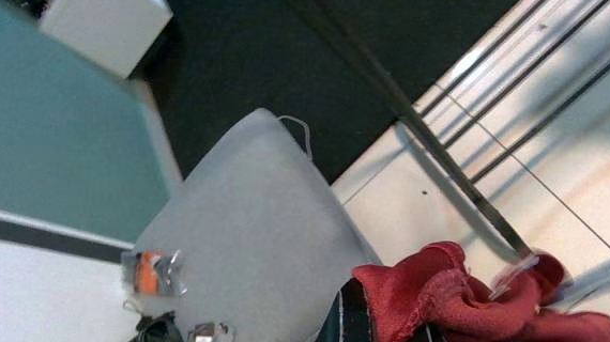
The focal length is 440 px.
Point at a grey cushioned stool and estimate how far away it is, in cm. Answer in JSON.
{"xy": [244, 264], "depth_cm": 89.4}
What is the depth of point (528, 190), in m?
0.99
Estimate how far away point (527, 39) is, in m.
1.09
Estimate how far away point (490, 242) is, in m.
1.00
